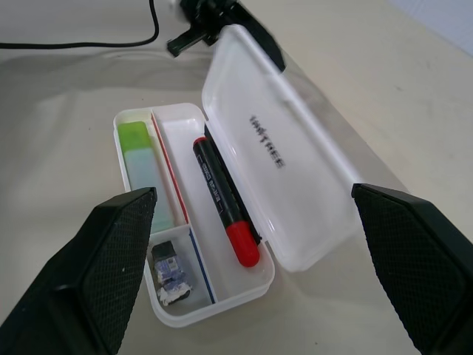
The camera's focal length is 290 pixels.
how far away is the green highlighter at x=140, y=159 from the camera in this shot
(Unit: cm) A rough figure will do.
27
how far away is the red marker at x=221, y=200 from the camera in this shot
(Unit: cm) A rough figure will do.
23
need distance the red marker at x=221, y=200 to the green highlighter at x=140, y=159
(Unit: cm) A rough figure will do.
9
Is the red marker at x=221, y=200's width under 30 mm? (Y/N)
Y
